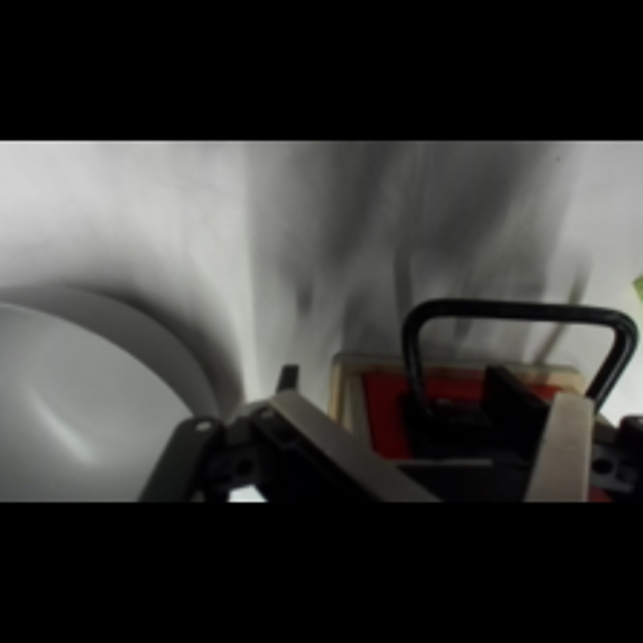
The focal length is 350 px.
Q: What depth does the camera see pixel (371,190) at? In centimetres, please.
A: approx. 17.4 centimetres
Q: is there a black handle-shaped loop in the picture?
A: yes, there's a black loop on the right side.
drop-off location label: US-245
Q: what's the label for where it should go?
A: the drop-off label is US-245.
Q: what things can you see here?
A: a rounded grey object, a black loop, a red and pale boxy item, gripper fingers, a white surface
Q: Tell me the distance from the viewpoint to the point at pixel (460,394). In centimetres, please.
A: approx. 19.4 centimetres
Q: Estimate how far from the lens pixel (142,417) is. In centimetres, please.
A: approx. 23.7 centimetres
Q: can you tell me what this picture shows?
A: a gripper is over a white surface, with a smooth rounded grey object on the left and a red item with a pale border and a black loop on the right.
Q: Quick one: depth of pixel (523,231)? In centimetres, please.
A: approx. 18.0 centimetres
